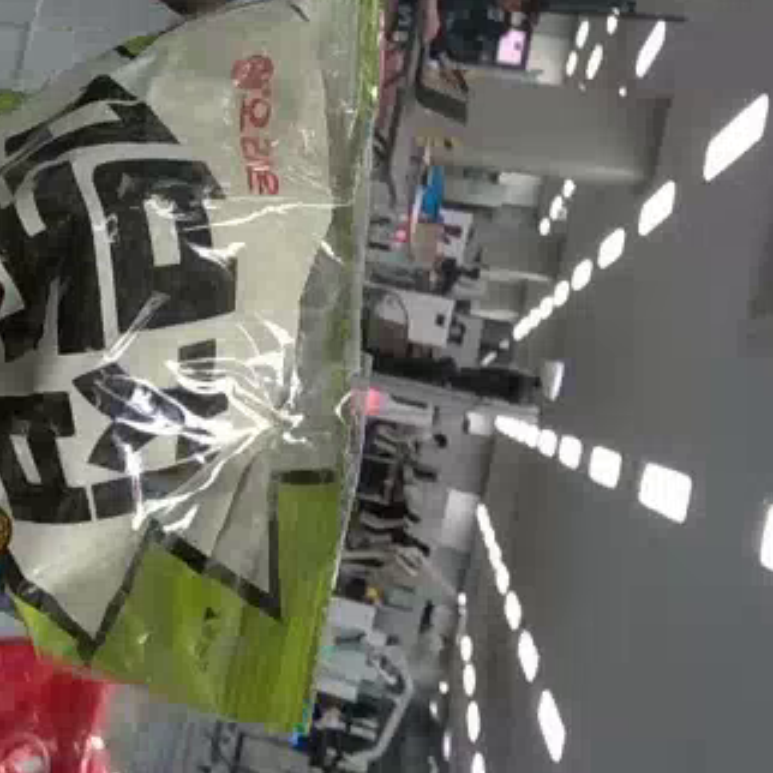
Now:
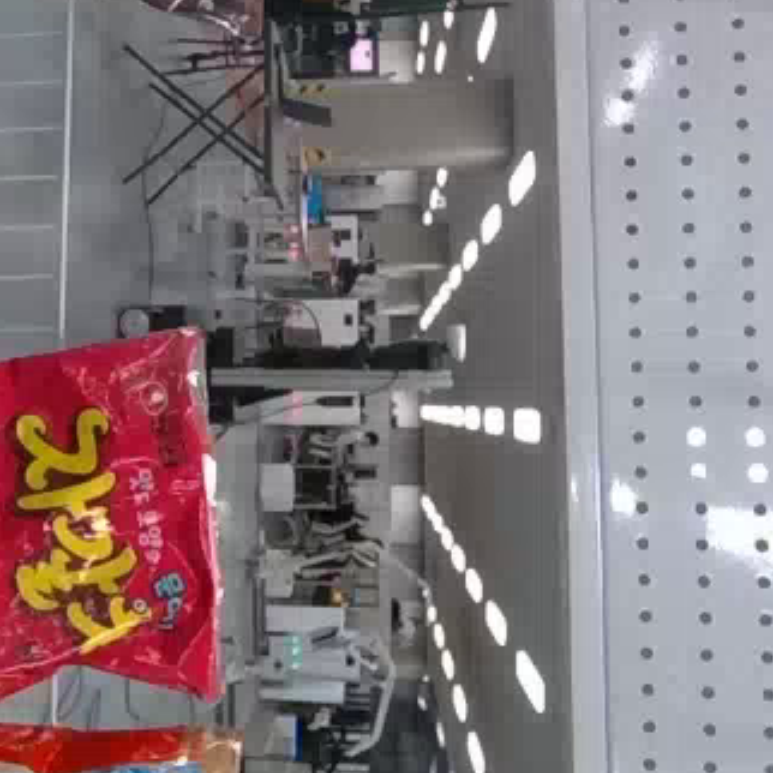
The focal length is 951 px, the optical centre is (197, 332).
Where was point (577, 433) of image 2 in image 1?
out of view
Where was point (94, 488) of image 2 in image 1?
out of view
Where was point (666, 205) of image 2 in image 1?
out of view
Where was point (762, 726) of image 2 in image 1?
out of view
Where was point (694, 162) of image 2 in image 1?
out of view
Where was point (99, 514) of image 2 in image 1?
out of view
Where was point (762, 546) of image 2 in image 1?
out of view
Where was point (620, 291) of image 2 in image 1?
out of view
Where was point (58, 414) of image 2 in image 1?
out of view
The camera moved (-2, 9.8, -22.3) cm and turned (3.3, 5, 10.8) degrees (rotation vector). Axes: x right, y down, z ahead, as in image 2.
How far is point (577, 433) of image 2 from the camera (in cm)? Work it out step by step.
Match in image 1: out of view, so can't triangulate
Depth by eye ≈ 42.1 cm
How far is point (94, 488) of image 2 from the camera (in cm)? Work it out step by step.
Match in image 1: out of view, so can't triangulate
Depth by eye ≈ 42.4 cm
